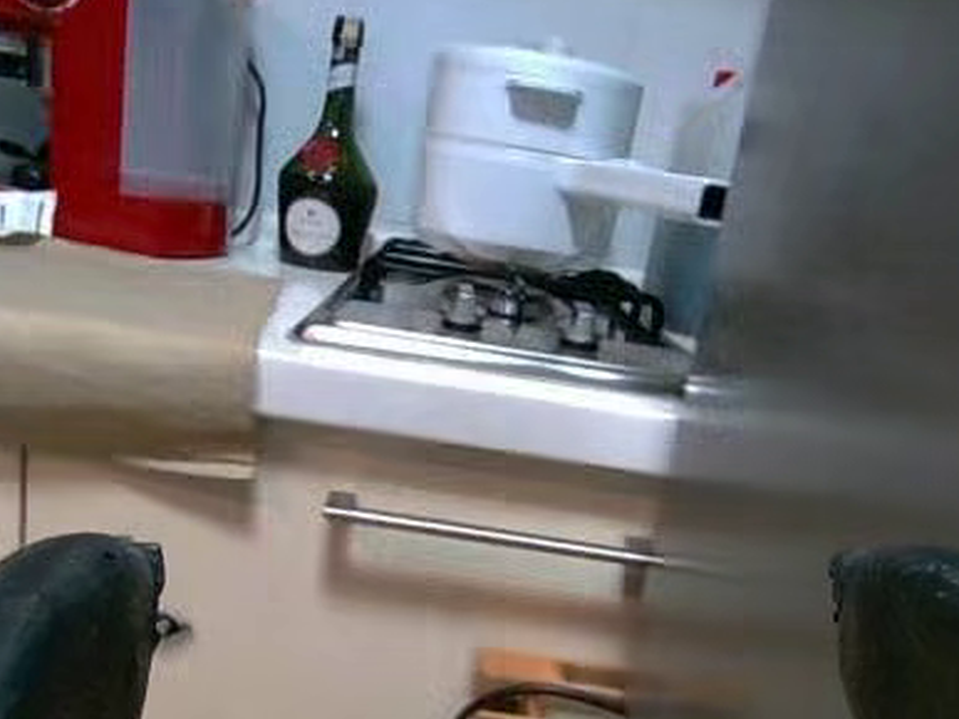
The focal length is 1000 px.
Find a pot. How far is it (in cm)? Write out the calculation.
Pixel: (529, 172)
Edge pixels: (561, 265), (588, 64)
Size in pixels = sqrt((588 - 561)^2 + (265 - 64)^2) = 203 px
Real size ≈ 16.0 cm
Depth = focal length * real size / size in pixels = 1000 * 16.0 / 203 = 78.8 cm
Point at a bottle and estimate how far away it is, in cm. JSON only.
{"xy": [323, 184], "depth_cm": 94.7}
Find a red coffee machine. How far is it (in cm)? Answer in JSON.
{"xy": [125, 6], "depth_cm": 82.5}
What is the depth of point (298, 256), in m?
0.970
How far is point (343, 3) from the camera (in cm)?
99.4
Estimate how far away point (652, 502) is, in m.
0.575
